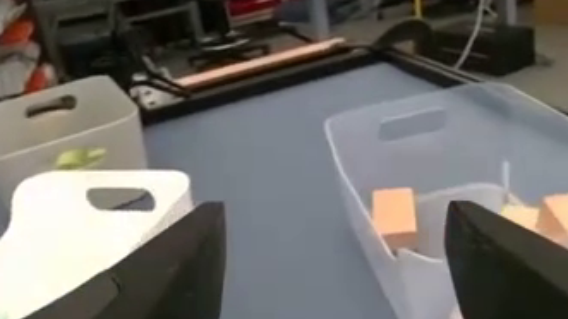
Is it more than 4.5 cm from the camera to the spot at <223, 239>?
yep
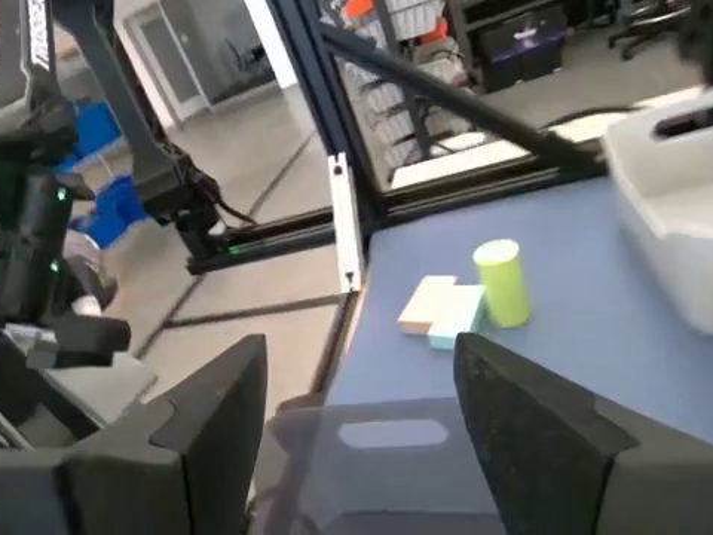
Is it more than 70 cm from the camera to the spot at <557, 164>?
nope
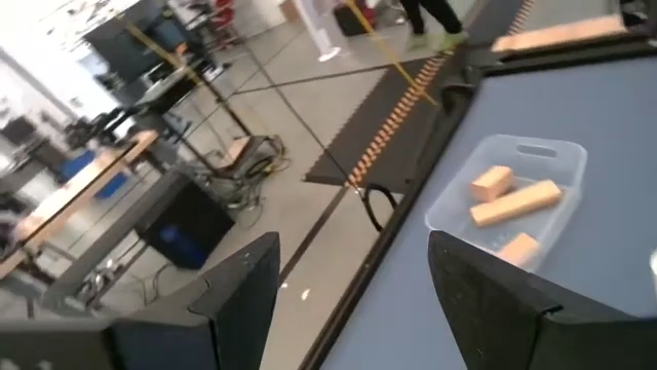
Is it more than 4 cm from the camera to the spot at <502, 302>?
yep
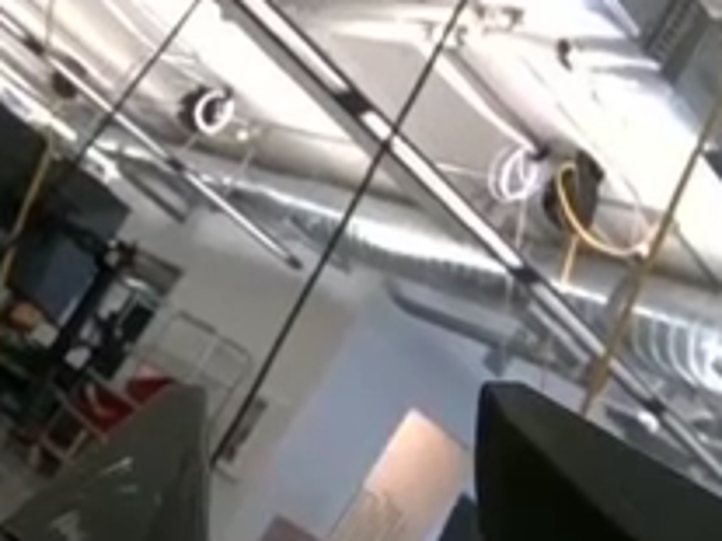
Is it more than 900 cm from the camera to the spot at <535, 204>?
nope
